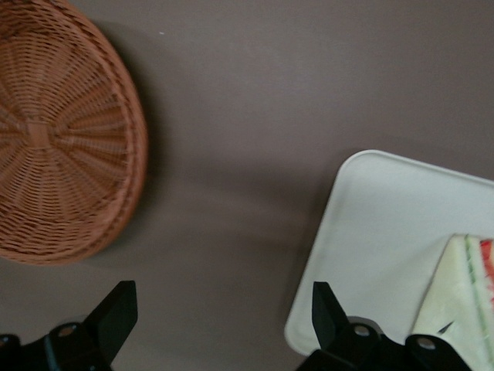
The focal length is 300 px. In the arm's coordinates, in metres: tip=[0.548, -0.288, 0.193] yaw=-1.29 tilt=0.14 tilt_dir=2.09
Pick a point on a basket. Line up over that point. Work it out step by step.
Basket: at (62, 131)
Where the gripper would land: (259, 202)
Offset right in the picture ≈ -0.227 m
Offset up in the picture ≈ 0.084 m
Picture right, in the arm's axes = (cos(yaw), sin(yaw)) = (cos(-1.29), sin(-1.29)) = (0.277, -0.961)
Picture up, in the arm's axes = (-sin(yaw), cos(yaw)) = (0.961, 0.277)
Move = offset right * picture right + offset up * picture up = -0.227 * (0.277, -0.961) + 0.084 * (0.961, 0.277) = (0.018, 0.241) m
Target = tip + move = (0.548, -0.288) + (0.018, 0.241) = (0.566, -0.047) m
Length of the move = sqrt(0.018^2 + 0.241^2) = 0.242 m
Lined up before moving (within 0.02 m)? 0.242 >= 0.02, so no
